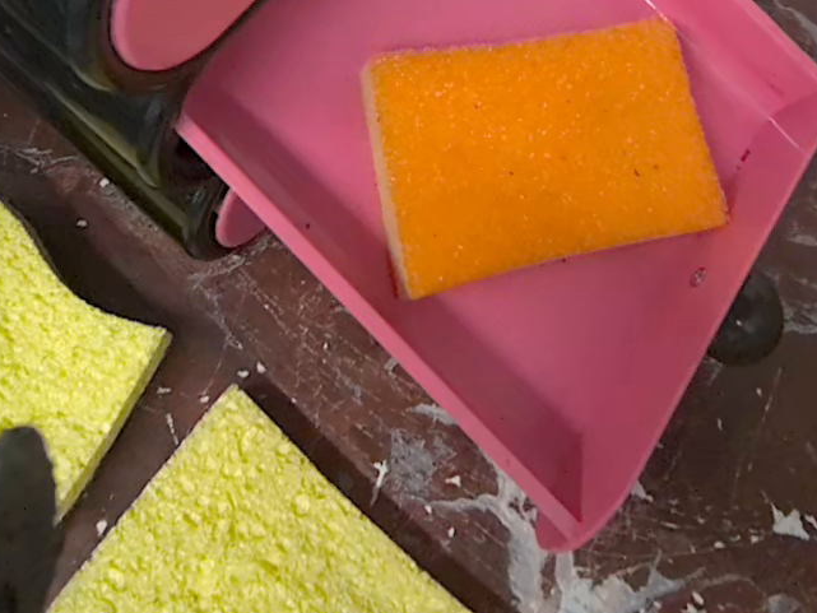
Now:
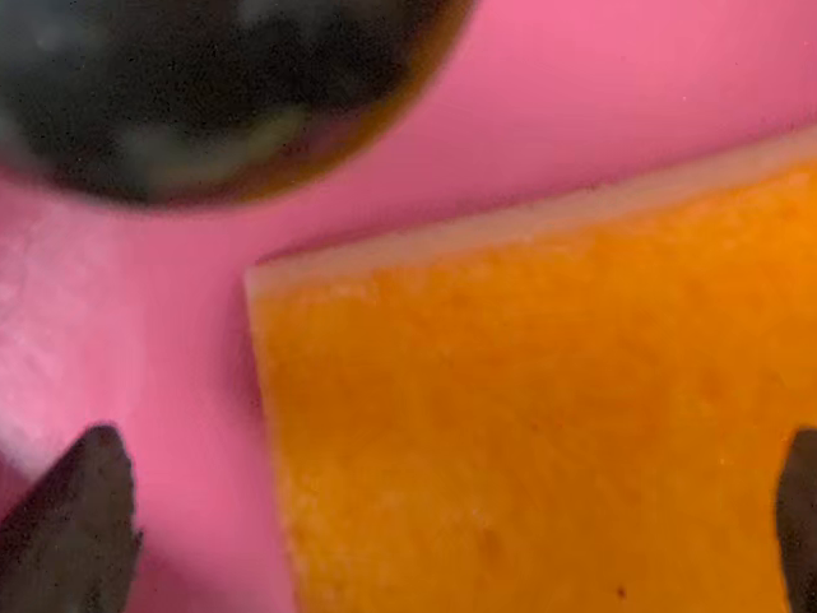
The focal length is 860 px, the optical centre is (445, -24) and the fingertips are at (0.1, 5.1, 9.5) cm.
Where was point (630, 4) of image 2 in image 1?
out of view
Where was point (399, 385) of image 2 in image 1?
[425, 92]
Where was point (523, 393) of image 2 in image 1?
[470, 98]
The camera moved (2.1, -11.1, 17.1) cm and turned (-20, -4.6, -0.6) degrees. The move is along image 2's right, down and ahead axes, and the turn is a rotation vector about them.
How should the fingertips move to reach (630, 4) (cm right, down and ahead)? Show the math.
Same point in image 1: out of view, so can't triangulate
Depth by eye ≈ 13.4 cm
Right of the camera = (x - centre x) × depth / focal length = (630 - 445) × 13.4 / 860 = 2.9 cm
Down from the camera = (y - centre y) × depth / focal length = (4 - (-24)) × 13.4 / 860 = 0.4 cm
From the fingertips = (right, down, depth) - fingertips = (2.9, 0.4, 13.4) - (0.1, 5.1, 9.5) = (2.8, -4.7, 3.9) cm
Between the fingers? no
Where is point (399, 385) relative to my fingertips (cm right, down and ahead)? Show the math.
Same point in image 1: (425, 92)
Lens distortion: small
Without the rotation = (425, 92) rotated by (20, 4.6, 0.6) degrees = (495, -212)
Shift in y = -212 - 385 = -597 px
Pixels from centre = -212 - (-24) = -188 px
Depth = (focal length × move down - pixels from centre × move ahead) / shift = (860 × (-11.1) - (-188) × 17.1) / (-597) = (-9546 - (-3214.8)) / (-597) = -6331.2 / (-597) = 10.6 cm
Right of the camera ≈ -0.6 cm
Down from the camera ≈ 4.7 cm
From the fingertips = (right, down, depth) - fingertips = (-0.6, 4.7, 10.6) - (0.1, 5.1, 9.5) = (-0.7, -0.4, 1.1) cm
Between the fingers? maybe
